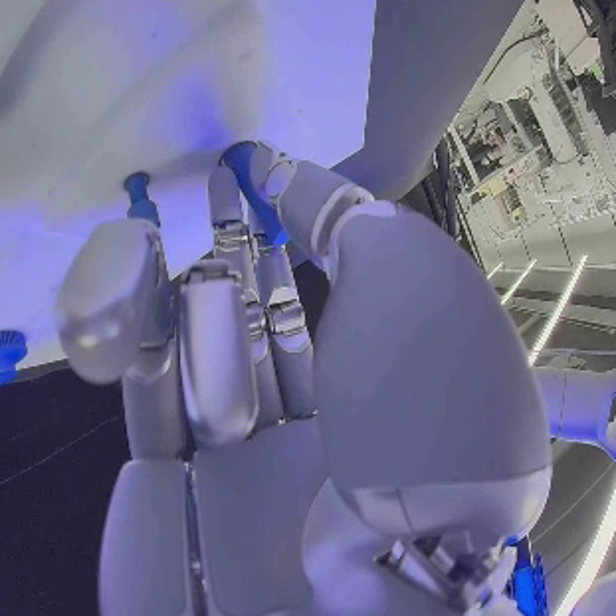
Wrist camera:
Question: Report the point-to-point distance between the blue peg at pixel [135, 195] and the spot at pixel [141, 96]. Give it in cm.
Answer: 3.5 cm

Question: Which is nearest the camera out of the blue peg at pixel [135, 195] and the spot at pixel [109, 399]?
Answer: The blue peg at pixel [135, 195]

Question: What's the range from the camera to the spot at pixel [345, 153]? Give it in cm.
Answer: 20.3 cm

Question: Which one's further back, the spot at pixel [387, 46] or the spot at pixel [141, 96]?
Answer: The spot at pixel [387, 46]

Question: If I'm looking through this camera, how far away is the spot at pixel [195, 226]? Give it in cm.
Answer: 16.8 cm

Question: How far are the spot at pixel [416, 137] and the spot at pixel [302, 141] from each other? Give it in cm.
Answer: 18.5 cm

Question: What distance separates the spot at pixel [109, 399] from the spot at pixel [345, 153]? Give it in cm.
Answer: 99.6 cm

